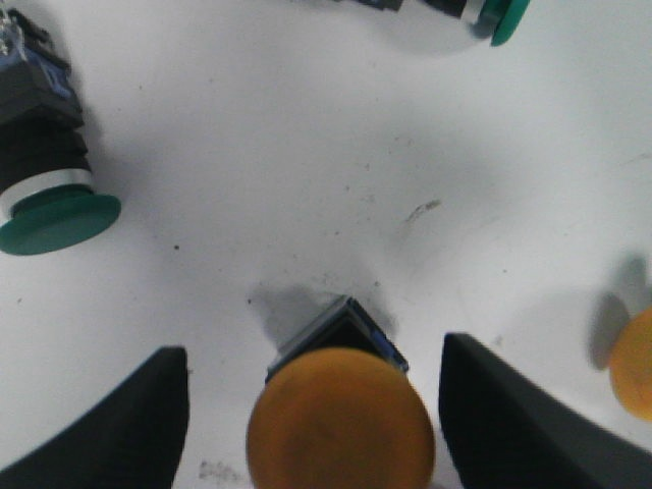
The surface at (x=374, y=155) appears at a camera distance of 0.185 meters.
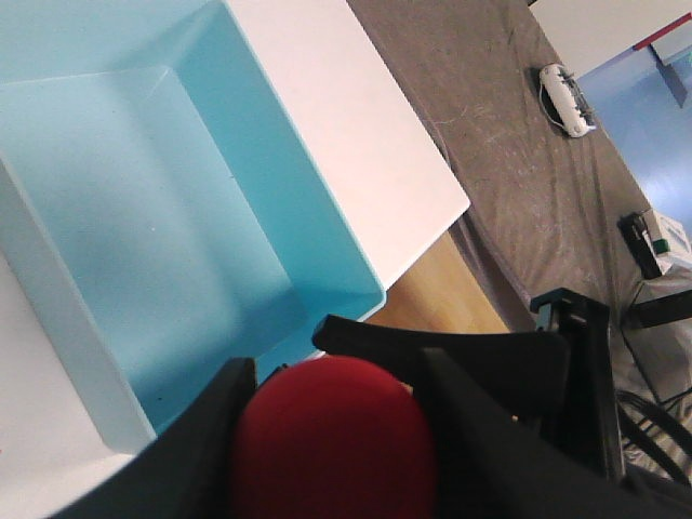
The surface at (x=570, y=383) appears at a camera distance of 0.168 meters.
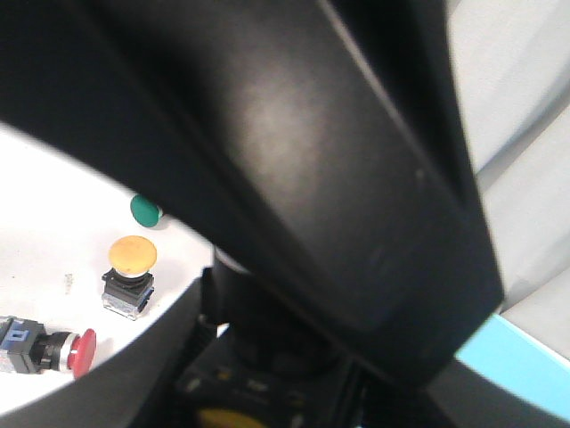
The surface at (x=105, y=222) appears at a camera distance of 0.472 meters.
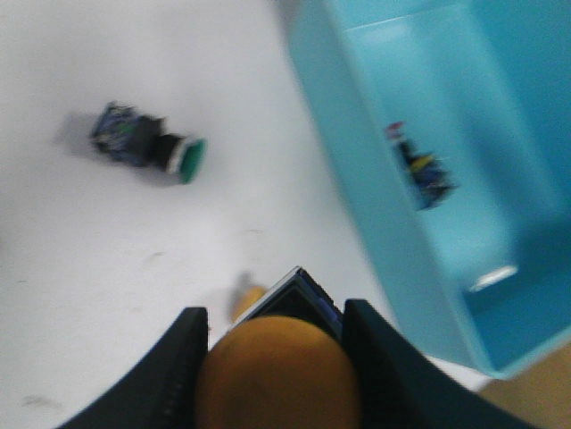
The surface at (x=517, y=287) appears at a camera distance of 0.412 meters.
